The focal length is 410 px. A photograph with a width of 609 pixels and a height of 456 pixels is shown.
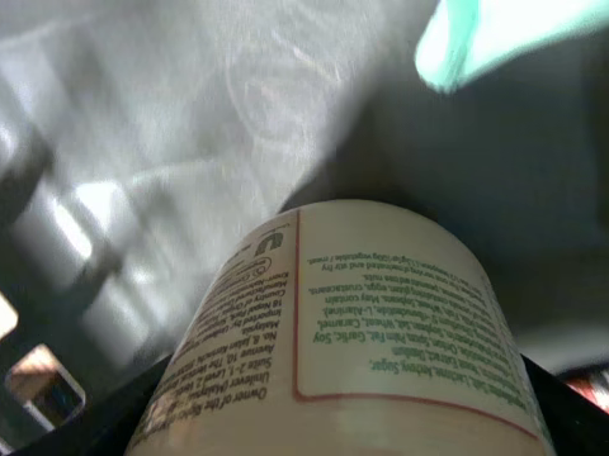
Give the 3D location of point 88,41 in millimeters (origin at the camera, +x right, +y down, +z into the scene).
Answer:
(-48, -42, 96)

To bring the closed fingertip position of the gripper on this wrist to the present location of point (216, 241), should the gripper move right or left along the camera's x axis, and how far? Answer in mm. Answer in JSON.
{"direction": "left", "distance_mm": 31}

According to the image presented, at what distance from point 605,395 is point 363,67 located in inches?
3.97

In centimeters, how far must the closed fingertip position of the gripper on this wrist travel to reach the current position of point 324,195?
4.2

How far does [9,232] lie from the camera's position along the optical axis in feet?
0.41

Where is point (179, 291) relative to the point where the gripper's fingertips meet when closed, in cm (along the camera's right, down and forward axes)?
(-4.6, -1.4, 3.7)

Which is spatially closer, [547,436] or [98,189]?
[547,436]

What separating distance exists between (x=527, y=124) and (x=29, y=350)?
0.15 metres

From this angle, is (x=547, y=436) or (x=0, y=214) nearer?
(x=547, y=436)

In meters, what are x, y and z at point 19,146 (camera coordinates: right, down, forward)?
(-0.075, -0.022, 0.115)

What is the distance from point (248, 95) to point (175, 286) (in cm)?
6.7

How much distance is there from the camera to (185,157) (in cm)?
10.5

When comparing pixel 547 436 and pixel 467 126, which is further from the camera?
pixel 467 126

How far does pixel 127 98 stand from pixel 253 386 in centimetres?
7.7

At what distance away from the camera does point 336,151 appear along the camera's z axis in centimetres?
9.3

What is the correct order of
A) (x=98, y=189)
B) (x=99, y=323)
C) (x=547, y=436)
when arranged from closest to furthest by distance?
(x=547, y=436) < (x=98, y=189) < (x=99, y=323)

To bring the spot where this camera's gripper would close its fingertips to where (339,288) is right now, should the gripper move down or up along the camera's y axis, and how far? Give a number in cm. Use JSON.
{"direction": "up", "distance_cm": 2.4}

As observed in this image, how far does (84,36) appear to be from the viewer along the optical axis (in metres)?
0.10

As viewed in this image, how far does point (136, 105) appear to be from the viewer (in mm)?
101

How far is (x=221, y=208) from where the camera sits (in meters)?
0.11

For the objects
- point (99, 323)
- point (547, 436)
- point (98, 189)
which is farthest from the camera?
point (99, 323)

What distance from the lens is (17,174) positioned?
0.388 ft

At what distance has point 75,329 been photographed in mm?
139

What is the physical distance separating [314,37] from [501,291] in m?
0.07

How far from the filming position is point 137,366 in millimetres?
152

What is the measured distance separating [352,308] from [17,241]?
0.363 feet

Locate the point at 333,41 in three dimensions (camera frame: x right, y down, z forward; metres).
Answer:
(0.006, -0.037, 0.081)
